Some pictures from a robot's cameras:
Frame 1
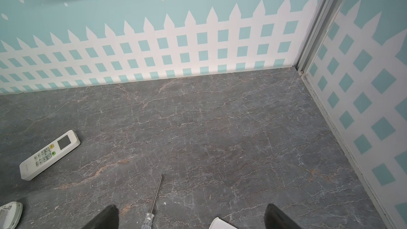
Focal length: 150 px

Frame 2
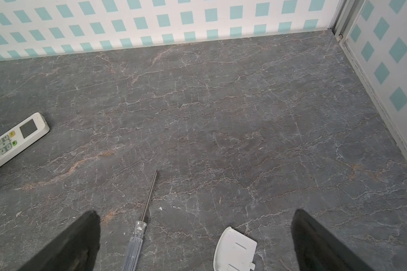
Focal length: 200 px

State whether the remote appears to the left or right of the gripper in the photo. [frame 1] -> left
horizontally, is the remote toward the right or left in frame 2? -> left
